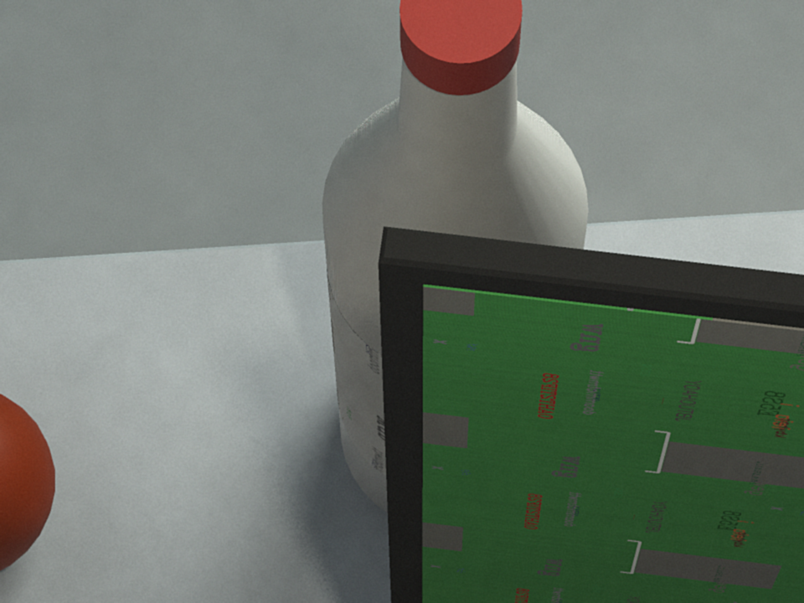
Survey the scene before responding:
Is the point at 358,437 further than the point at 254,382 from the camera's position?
No

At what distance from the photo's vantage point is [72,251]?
1.93m

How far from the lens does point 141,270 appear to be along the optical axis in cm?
93.1

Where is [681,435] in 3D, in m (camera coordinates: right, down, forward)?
(0.062, 0.030, 0.570)

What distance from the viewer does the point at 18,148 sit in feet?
6.45

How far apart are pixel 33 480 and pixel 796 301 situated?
0.41 metres

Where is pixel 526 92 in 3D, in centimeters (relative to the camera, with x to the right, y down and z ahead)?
(9.6, -16.1, 198.1)

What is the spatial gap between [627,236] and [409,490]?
1.052ft

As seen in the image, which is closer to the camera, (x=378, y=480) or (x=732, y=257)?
(x=378, y=480)

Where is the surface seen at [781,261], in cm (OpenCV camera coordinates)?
(13.7, -1.4, 93.0)

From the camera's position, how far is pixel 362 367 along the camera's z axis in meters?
0.78

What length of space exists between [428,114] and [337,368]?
187mm

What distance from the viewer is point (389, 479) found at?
24.65 inches

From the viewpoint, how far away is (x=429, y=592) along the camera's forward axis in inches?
27.96

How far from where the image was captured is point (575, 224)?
2.378 feet

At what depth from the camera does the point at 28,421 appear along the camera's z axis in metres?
0.86

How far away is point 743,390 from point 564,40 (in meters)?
1.47

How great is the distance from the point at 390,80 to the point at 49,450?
45.01 inches

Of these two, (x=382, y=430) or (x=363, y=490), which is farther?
(x=363, y=490)

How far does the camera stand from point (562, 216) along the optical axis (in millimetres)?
717

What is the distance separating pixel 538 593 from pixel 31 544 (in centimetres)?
23.2
